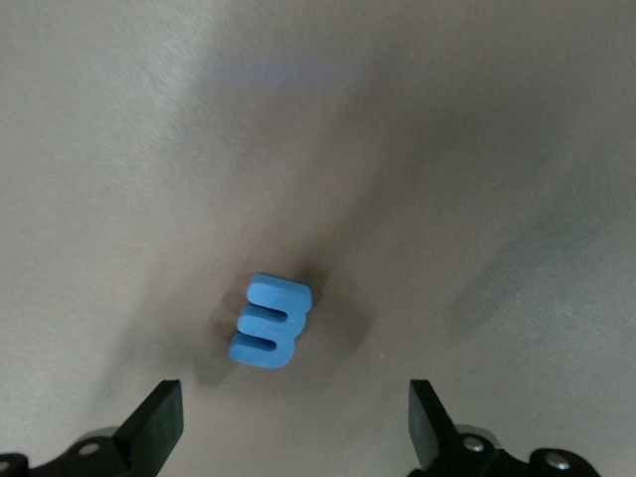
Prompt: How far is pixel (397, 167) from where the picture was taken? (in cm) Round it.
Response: 13

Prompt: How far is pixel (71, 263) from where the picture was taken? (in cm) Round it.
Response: 14

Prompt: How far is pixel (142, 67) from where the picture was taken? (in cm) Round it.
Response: 12

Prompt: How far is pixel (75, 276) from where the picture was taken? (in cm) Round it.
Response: 14

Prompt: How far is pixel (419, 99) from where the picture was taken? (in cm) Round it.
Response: 12

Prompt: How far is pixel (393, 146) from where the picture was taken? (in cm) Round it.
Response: 13

